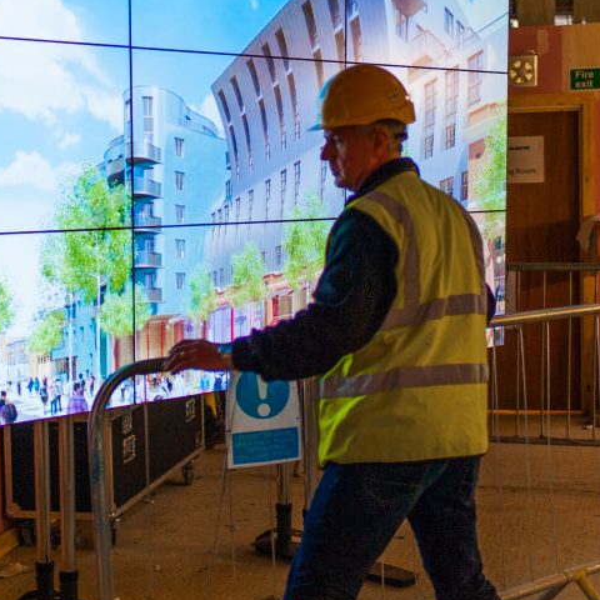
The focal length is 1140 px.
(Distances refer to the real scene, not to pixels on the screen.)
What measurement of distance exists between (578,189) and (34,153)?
6.12m

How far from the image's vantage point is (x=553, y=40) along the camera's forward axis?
8996 mm

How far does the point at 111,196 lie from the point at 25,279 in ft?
1.53

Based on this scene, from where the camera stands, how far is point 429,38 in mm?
5464

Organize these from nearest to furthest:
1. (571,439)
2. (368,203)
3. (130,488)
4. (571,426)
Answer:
(368,203), (130,488), (571,439), (571,426)

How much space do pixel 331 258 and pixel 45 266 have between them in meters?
1.53

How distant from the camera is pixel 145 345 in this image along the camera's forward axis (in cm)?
433

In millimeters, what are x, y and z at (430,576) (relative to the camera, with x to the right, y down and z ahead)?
(351, 745, 3118)

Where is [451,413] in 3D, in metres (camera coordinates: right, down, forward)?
(0.38, 0.28, 2.89)

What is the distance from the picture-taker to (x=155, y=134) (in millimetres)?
4305

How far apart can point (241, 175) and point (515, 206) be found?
16.0 ft

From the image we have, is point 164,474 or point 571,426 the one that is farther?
point 571,426

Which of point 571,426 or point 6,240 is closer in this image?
point 6,240

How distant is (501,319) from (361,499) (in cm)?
144

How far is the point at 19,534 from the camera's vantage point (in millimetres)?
5470

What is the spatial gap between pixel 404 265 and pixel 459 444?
1.60ft

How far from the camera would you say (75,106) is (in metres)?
4.01

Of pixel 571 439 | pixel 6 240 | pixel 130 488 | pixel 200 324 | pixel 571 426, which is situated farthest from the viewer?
pixel 571 426

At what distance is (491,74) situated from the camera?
5.91 metres

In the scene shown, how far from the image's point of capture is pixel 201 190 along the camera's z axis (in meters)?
4.58

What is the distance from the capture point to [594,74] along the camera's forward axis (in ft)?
29.6

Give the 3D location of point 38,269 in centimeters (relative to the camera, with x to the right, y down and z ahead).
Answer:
(-90, -11, 391)

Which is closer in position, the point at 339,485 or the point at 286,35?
the point at 339,485
